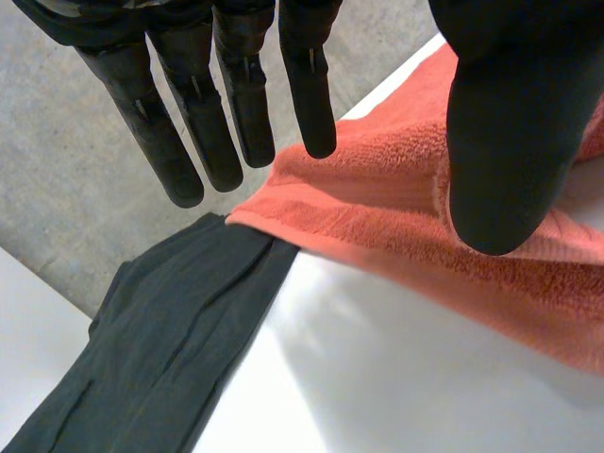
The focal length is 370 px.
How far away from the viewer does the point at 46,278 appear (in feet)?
1.916

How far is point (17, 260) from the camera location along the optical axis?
55.5 cm

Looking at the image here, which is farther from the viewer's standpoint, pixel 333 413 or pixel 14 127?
pixel 14 127

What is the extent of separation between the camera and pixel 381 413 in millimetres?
126

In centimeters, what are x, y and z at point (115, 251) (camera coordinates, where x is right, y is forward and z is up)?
(-30.6, 60.3, -3.6)

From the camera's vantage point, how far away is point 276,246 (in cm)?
30.7

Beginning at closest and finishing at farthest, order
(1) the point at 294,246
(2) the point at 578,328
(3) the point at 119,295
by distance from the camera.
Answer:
(2) the point at 578,328, (1) the point at 294,246, (3) the point at 119,295

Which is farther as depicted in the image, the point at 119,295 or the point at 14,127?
the point at 14,127

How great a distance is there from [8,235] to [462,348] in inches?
26.13

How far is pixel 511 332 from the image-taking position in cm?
12.0

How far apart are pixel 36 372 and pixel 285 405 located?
0.454 meters

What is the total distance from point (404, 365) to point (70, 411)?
23.2cm

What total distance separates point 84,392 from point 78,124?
0.443 metres

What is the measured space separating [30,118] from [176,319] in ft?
1.555

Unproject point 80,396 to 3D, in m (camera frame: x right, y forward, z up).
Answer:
(-0.152, 0.251, -0.115)

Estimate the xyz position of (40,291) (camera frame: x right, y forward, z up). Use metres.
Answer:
(-0.396, 0.554, -0.093)

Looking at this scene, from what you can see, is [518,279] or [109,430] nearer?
[518,279]

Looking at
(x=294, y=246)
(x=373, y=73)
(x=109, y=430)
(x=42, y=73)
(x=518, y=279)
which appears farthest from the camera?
(x=373, y=73)

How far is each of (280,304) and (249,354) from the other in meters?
0.037

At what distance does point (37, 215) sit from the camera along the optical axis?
0.563m

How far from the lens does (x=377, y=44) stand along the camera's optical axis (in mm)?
642

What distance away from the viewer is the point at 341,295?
0.200m

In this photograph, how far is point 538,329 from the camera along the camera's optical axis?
0.379 feet
